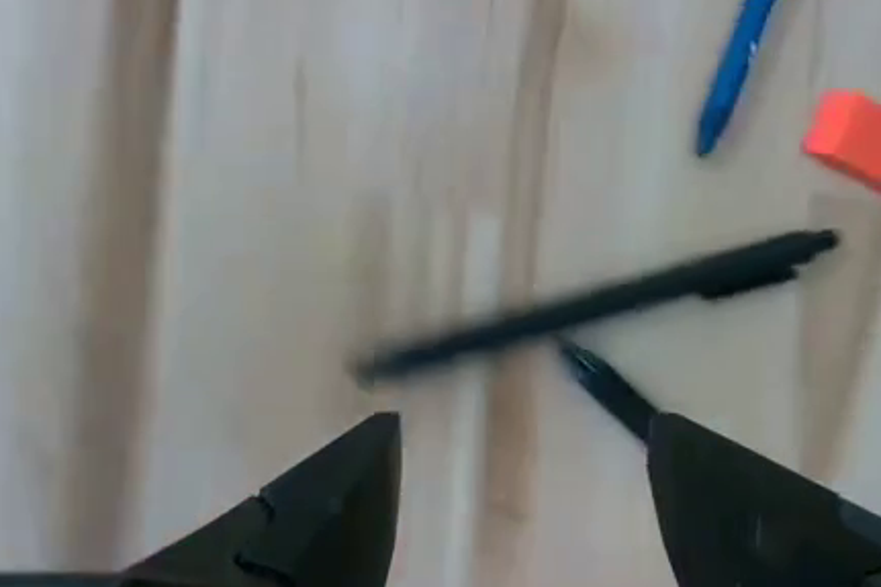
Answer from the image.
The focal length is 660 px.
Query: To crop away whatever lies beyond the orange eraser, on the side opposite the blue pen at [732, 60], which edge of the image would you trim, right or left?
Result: right
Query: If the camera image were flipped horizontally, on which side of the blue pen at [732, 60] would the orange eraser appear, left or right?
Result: left
